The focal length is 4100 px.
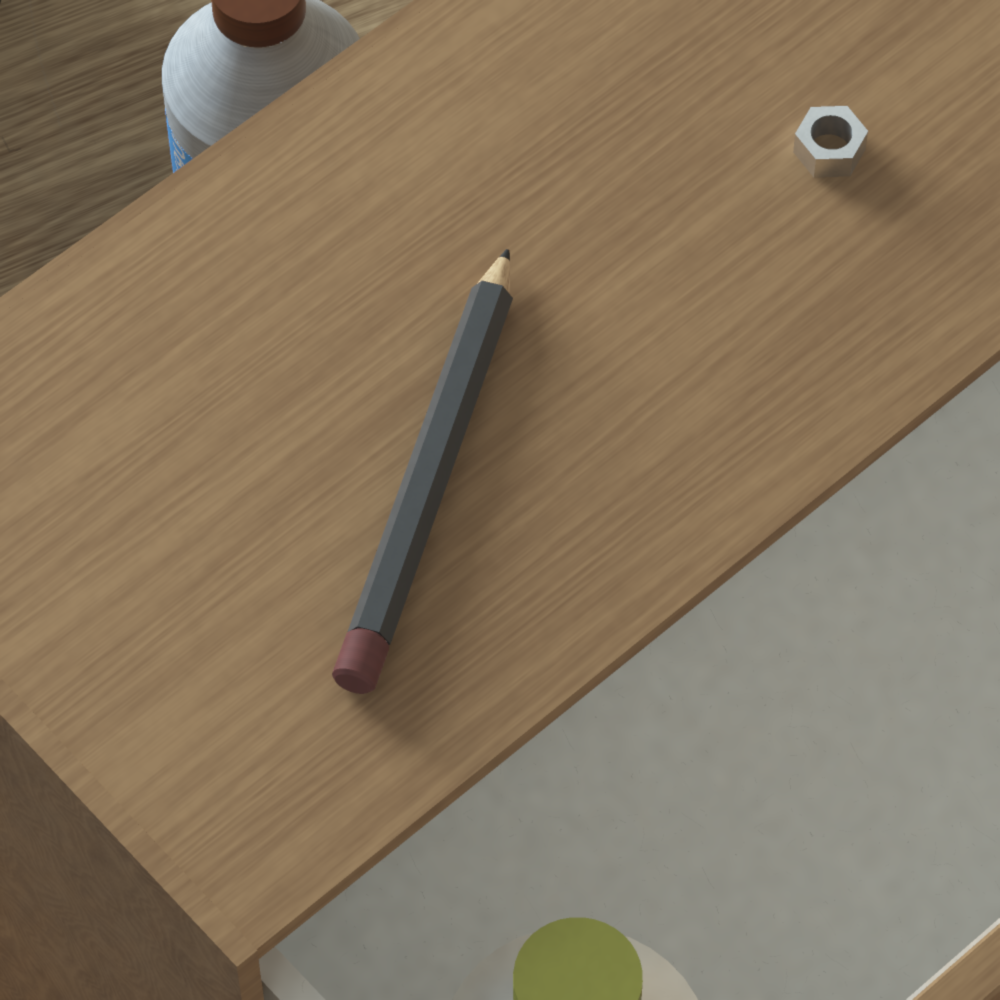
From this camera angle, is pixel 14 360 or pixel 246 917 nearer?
pixel 246 917

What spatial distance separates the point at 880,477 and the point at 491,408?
0.693 feet

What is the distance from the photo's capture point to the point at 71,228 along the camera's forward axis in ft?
4.717

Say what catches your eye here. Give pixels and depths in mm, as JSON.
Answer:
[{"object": "nut", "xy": [830, 125], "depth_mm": 1043}]

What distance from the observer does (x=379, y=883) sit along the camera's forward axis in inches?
44.14

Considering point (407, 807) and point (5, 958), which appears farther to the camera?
point (5, 958)

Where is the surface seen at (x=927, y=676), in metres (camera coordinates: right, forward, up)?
(0.120, 1.152, -0.050)

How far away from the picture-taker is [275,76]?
51.62 inches

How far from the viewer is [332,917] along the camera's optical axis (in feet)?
3.662

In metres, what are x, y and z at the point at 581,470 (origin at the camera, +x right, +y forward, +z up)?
(0.020, 0.998, 0.007)

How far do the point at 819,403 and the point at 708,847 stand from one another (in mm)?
170

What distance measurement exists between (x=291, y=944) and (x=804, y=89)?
0.885 ft

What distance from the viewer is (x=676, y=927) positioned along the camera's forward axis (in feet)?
3.656

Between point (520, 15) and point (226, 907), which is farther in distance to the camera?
point (520, 15)

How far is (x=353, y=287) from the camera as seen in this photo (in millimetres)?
1024

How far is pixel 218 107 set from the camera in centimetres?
131.9

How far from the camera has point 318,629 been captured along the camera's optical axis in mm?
976

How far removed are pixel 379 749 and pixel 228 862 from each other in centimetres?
4.5
